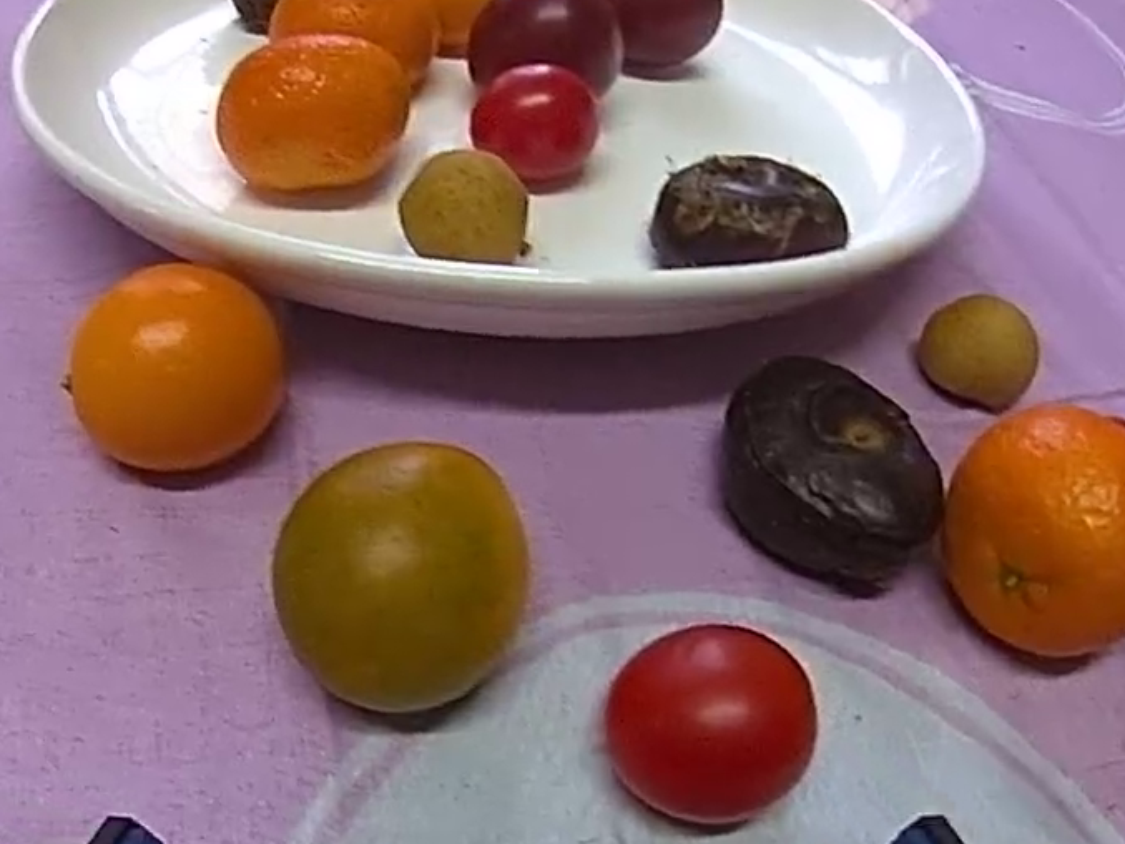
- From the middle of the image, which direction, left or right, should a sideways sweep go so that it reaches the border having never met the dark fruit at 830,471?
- Left.
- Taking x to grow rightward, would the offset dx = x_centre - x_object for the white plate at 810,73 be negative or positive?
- Negative.
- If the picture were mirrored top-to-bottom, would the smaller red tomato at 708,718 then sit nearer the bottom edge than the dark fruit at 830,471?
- No.
